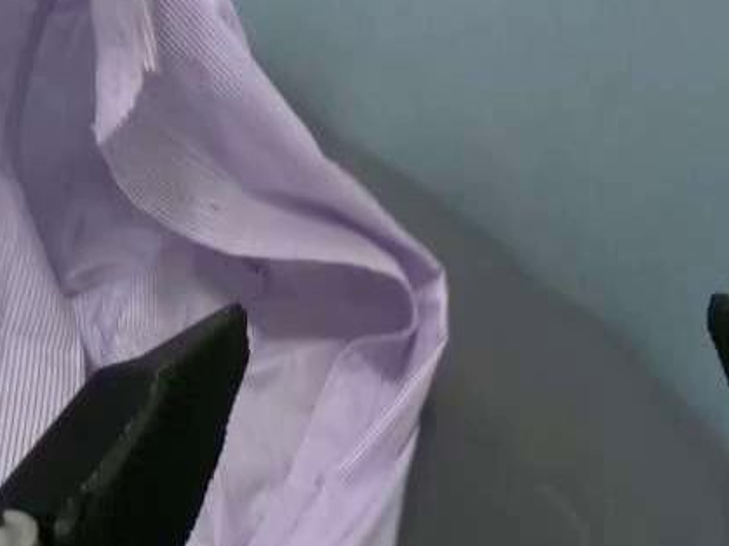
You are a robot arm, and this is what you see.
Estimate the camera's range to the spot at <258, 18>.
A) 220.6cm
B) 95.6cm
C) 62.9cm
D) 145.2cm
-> C
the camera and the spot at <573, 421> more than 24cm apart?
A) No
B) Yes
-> B
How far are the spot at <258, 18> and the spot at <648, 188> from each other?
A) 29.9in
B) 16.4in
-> B
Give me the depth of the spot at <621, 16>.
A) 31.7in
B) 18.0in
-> B
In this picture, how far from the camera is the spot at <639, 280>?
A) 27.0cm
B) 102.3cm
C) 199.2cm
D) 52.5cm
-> D
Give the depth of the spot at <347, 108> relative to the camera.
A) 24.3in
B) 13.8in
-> A
